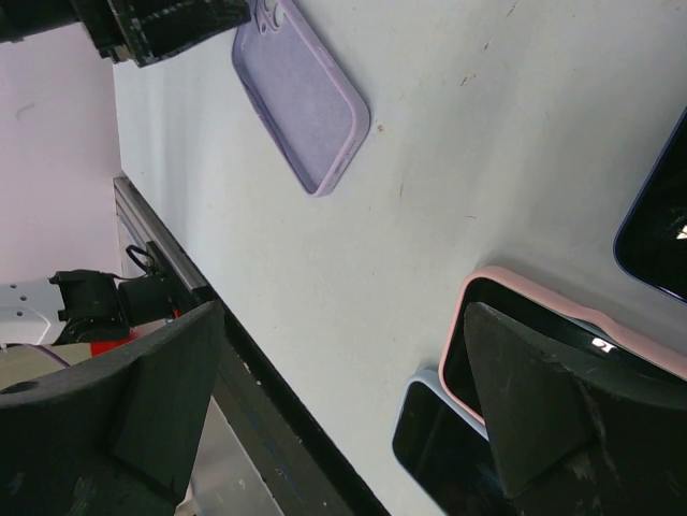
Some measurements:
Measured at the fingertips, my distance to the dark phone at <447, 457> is 0.129m.
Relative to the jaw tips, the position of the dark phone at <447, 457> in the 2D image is lower.
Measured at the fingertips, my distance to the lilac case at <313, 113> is 0.173m.
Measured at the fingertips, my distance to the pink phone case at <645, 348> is 0.105m.
